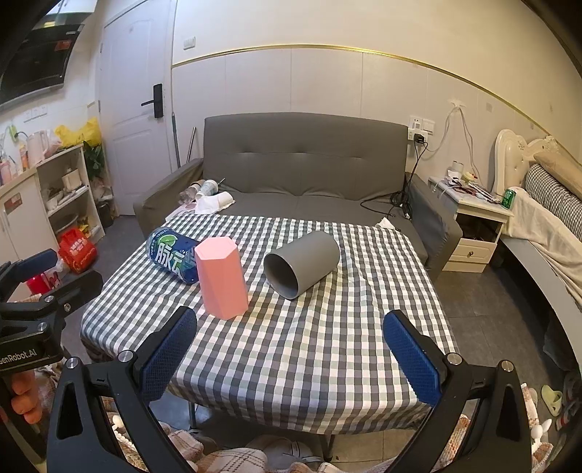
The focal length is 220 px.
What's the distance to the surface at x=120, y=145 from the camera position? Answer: roughly 132.4 centimeters
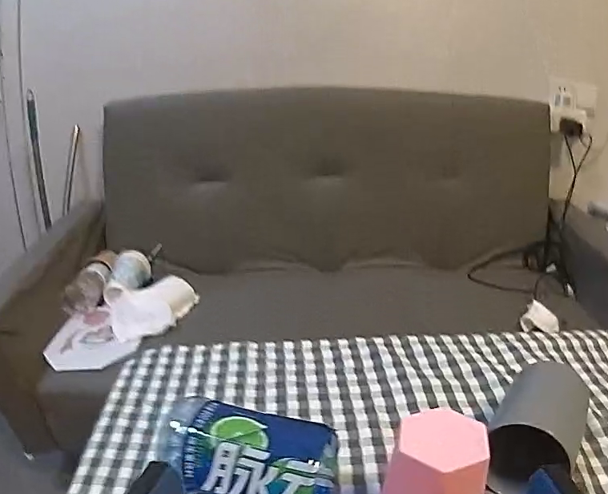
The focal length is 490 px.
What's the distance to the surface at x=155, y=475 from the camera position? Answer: roughly 9.7 centimeters
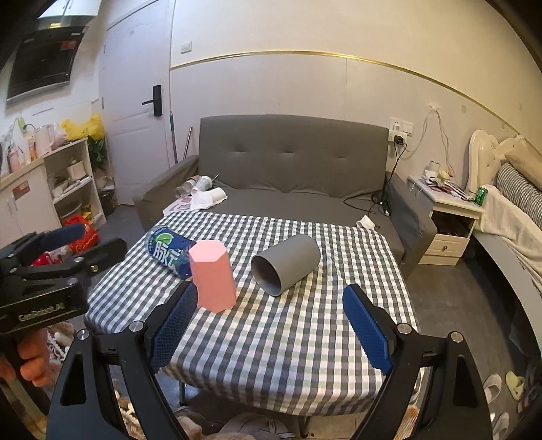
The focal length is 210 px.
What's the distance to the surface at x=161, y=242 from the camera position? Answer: roughly 33.0 centimeters
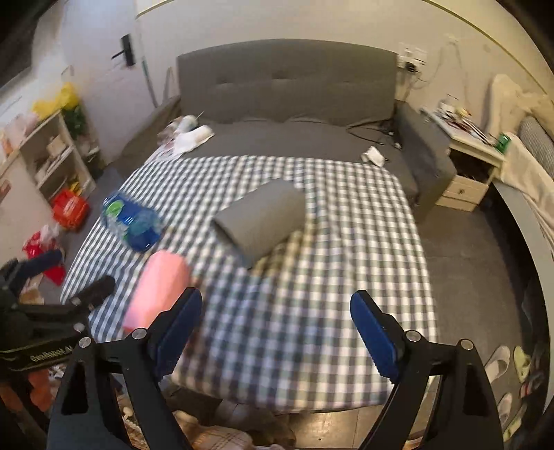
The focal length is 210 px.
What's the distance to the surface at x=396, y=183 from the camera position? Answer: roughly 34.8 centimeters
